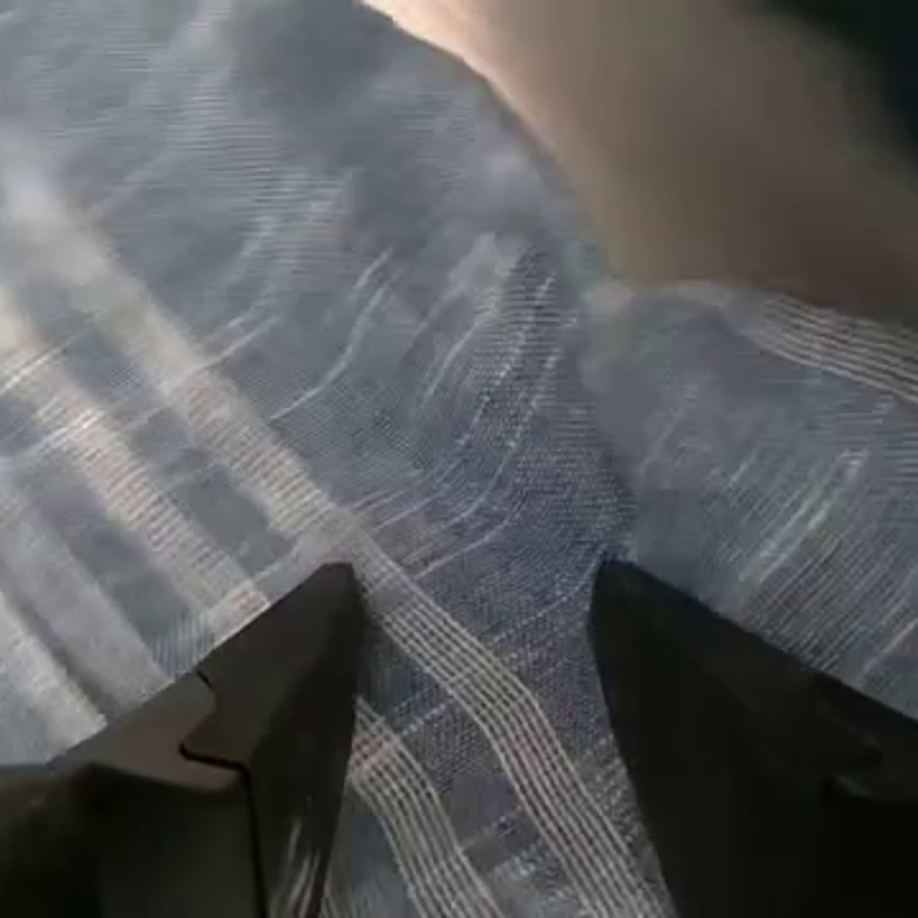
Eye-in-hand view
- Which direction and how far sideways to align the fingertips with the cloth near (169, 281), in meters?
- 0.046 meters left
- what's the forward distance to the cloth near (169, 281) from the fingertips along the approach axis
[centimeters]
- ~3.2 centimeters
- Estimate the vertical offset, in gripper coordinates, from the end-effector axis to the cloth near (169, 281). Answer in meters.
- 0.037 meters up
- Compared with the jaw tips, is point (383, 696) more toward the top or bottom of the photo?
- bottom
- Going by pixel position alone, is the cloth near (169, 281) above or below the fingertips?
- above
